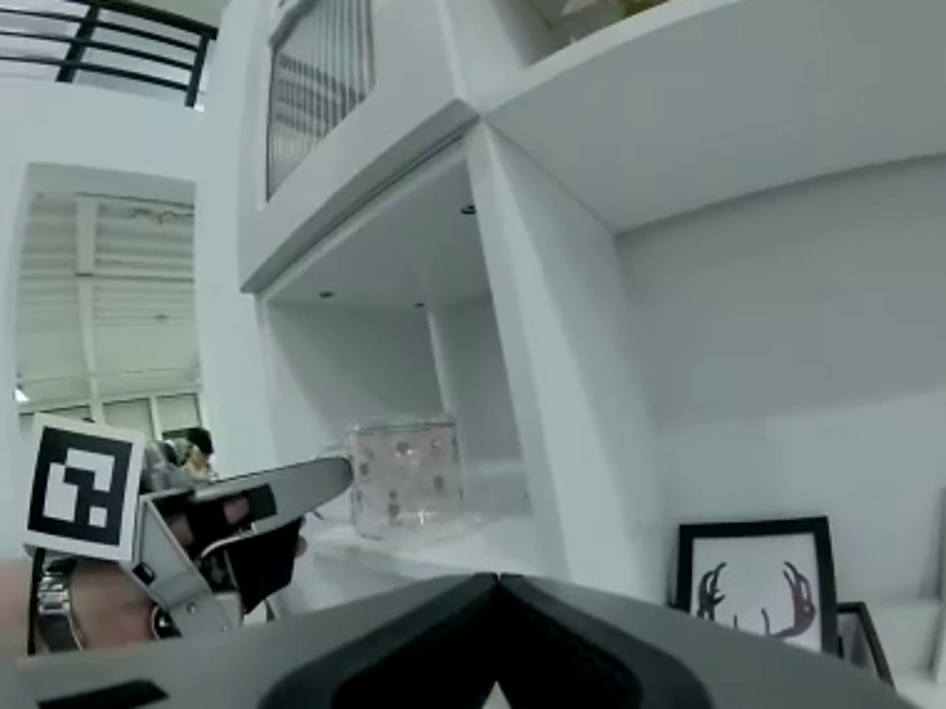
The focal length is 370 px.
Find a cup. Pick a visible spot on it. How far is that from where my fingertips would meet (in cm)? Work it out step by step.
Where the fingertips would meet: at (482, 573), depth ≈ 10.7 cm
Cup: at (404, 473), depth ≈ 26.4 cm
Forward = object depth - fingertip depth = 26.4 - 10.7 = 15.7 cm
Right of the fingertips ≈ -6.6 cm
Down from the fingertips ≈ 0.3 cm
Total distance = √(forward² + right² + down²) = √(15.7² + (-6.6)² + 0.3²) = 17.0 cm
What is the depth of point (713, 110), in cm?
17.9
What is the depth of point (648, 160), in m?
0.24
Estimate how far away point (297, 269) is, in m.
0.29
